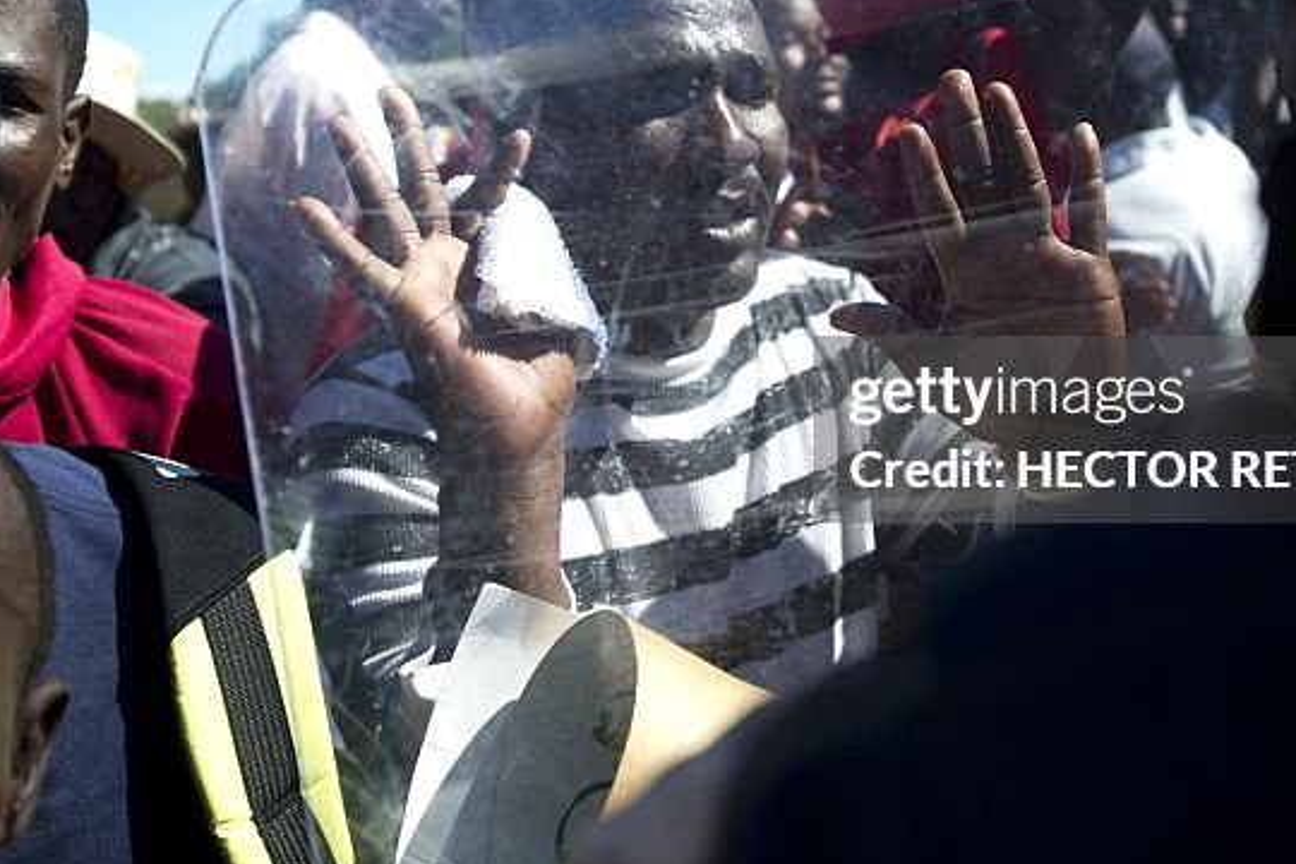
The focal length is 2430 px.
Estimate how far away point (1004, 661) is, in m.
0.77
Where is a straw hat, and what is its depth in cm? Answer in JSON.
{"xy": [126, 118], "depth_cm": 260.7}
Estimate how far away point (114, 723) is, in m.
1.28
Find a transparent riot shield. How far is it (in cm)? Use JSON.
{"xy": [673, 313], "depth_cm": 124.2}
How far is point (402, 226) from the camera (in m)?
1.23
